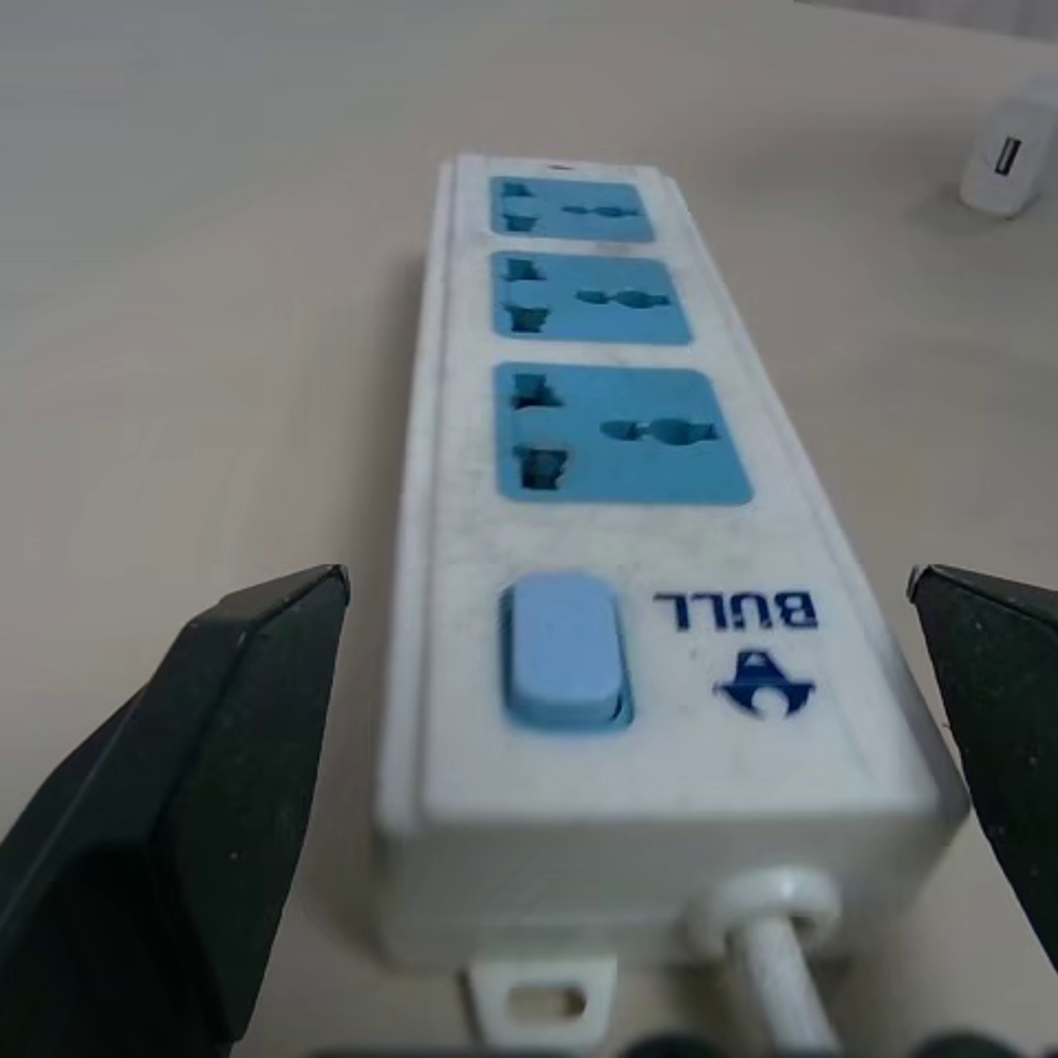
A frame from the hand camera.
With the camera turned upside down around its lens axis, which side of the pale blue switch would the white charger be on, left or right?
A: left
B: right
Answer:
A
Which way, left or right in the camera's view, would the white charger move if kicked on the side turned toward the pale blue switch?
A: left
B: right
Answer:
B
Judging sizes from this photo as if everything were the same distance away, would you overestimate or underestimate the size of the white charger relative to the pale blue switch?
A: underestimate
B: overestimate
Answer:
A
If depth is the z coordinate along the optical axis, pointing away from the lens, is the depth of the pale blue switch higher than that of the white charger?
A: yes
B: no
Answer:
B
